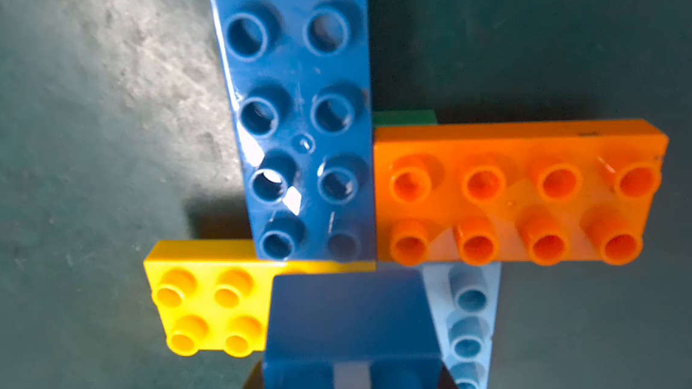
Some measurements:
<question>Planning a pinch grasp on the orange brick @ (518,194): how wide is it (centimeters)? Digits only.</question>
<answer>3.3</answer>
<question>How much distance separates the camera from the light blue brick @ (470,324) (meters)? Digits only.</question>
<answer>0.115</answer>
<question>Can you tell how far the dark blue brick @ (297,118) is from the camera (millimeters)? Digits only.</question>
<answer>94</answer>
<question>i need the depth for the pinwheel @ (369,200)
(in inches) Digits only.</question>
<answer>3.9</answer>
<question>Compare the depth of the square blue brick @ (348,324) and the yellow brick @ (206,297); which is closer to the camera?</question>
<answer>square blue brick</answer>
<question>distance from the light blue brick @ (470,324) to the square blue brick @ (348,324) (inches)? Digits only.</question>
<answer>2.0</answer>
